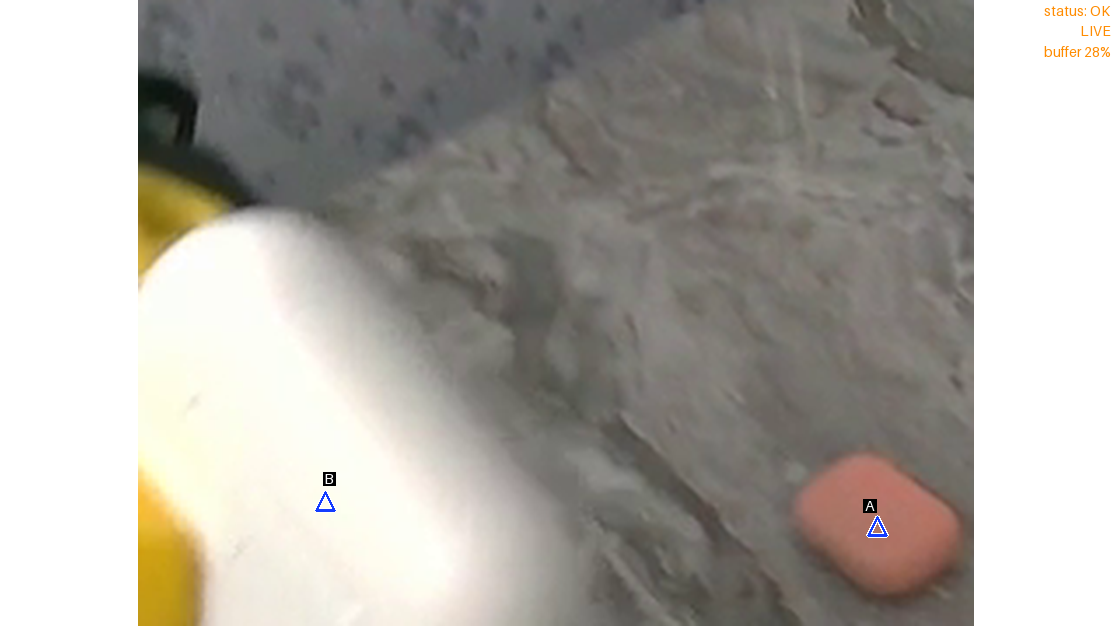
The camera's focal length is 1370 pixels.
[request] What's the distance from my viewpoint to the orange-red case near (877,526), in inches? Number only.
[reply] 19.5
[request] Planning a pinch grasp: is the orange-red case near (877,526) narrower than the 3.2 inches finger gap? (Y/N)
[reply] Y
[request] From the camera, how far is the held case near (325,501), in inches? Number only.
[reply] 5.0
